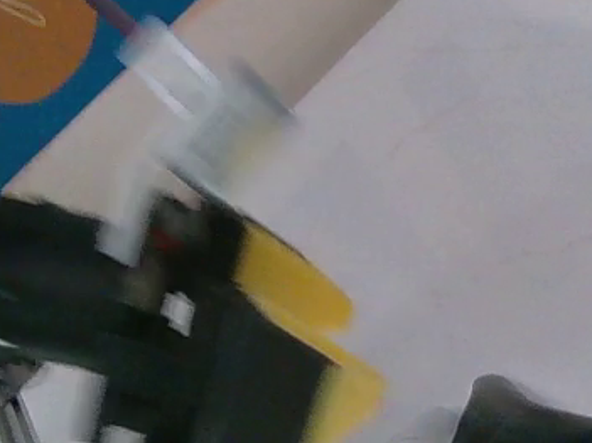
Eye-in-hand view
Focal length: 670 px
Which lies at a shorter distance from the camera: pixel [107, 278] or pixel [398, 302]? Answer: pixel [107, 278]
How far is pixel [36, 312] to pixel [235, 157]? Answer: about 8 centimeters
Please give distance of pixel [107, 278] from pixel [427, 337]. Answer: about 27 centimeters
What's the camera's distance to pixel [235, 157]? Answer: about 23 centimeters
